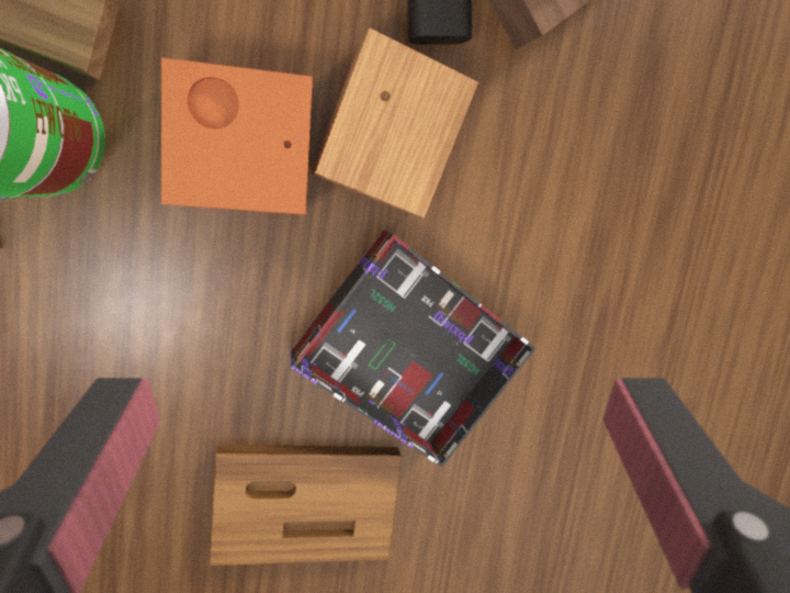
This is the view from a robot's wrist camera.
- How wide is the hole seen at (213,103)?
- 2.5cm
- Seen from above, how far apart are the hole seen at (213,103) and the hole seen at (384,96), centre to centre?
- 8.9cm
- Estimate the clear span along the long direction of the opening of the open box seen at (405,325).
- 11.7cm
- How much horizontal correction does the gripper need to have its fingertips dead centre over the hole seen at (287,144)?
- 6.4cm
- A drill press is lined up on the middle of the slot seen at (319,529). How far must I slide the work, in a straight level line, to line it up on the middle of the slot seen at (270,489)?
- 4.5cm
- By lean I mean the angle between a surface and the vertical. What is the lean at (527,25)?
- 0 degrees
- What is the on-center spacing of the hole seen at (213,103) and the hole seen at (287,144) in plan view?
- 4.1cm
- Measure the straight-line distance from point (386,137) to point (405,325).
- 12.4cm
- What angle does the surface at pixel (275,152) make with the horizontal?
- 0 degrees
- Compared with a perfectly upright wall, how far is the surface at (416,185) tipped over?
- 90 degrees
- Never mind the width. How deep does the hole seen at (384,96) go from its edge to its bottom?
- 0.4cm
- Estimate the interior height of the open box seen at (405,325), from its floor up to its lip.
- 2.9cm
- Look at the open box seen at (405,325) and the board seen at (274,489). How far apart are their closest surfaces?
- 1.4cm
